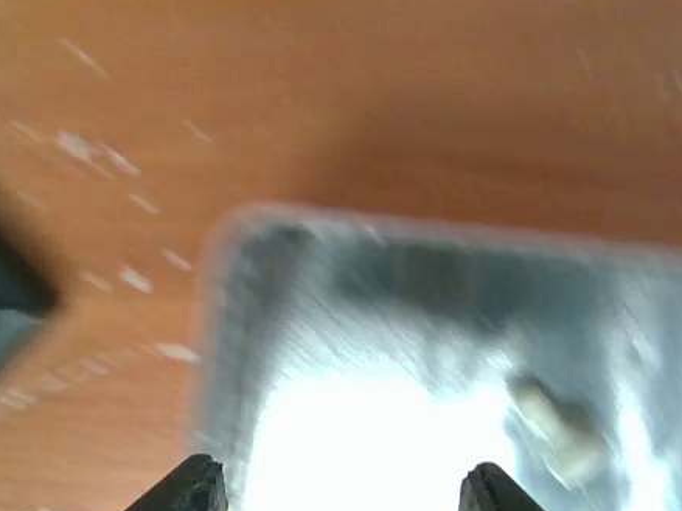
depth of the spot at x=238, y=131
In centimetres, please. 17.3
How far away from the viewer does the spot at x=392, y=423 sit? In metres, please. 0.166
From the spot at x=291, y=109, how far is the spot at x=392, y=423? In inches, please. 3.6
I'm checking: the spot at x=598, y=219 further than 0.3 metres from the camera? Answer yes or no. No.
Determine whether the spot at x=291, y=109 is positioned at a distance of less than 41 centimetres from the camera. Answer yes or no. Yes.
